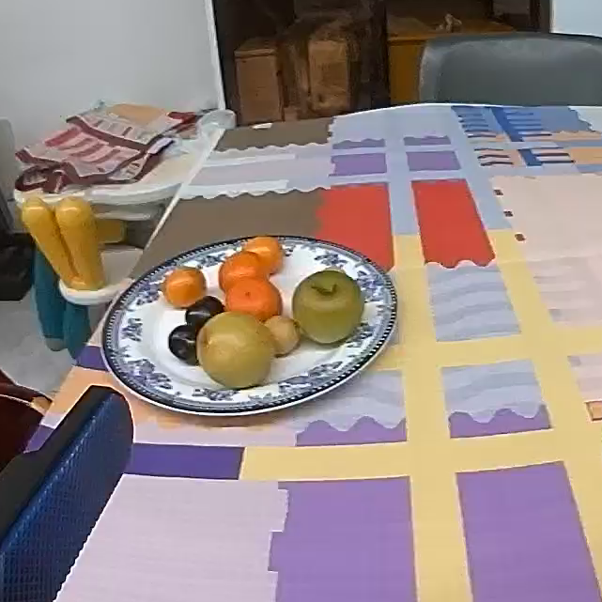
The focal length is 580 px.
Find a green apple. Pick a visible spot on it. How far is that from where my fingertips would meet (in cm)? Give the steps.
Where the fingertips would meet: at (368, 379), depth ~ 13.1 cm
Green apple: at (327, 306), depth ~ 36.3 cm
Ahead = object depth - fingertip depth = 36.3 - 13.1 = 23.2 cm
Right of the fingertips ~ -2.6 cm
Down from the fingertips ~ 1.5 cm
Total distance = sqrt(ahead**2 + right**2 + down**2) = sqrt(23.2**2 + (-2.6)**2 + 1.5**2) = 23.4 cm
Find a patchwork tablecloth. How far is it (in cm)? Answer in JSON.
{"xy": [470, 530], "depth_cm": 25.4}
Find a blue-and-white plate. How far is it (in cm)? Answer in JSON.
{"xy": [358, 342], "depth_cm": 37.4}
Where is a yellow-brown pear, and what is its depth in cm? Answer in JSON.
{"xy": [236, 348], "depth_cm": 33.0}
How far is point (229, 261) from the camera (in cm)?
43.0
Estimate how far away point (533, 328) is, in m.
0.391
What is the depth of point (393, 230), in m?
0.533
